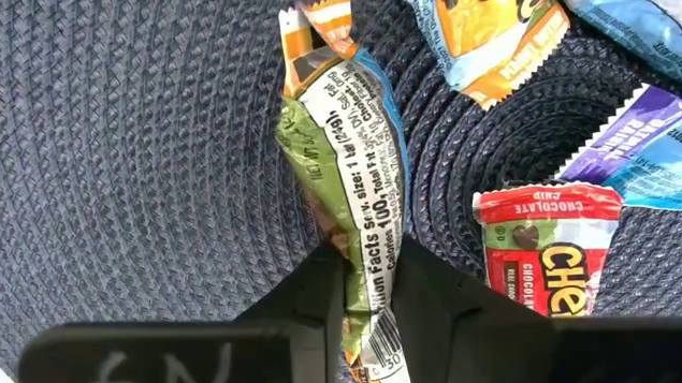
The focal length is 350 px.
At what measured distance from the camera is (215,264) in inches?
4.29

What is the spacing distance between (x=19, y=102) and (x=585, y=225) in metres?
0.159

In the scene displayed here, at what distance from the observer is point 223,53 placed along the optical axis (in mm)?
92

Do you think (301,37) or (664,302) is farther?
(664,302)

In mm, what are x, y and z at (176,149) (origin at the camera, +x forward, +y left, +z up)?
(98, 47, 12)

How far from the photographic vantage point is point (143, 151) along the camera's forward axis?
98 mm

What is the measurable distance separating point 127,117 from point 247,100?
0.109ft

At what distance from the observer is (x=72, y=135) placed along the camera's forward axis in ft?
0.312

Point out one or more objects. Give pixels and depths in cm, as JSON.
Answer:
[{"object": "orange-and-blue bar", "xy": [497, 38], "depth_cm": 7.8}, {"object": "red chocolate-chip bar", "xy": [546, 251], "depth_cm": 10.0}]

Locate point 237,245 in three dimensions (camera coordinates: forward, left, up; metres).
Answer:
(0.108, 0.032, -0.016)

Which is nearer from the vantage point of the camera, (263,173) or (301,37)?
(301,37)

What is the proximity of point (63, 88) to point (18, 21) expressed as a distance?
18 millimetres

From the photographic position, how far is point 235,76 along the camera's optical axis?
93 mm

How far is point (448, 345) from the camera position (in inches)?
2.50

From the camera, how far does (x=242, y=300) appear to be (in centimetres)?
11.3

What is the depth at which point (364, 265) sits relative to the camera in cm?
8.7

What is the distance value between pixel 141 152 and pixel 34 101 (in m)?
0.030

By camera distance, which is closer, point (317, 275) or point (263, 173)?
point (317, 275)
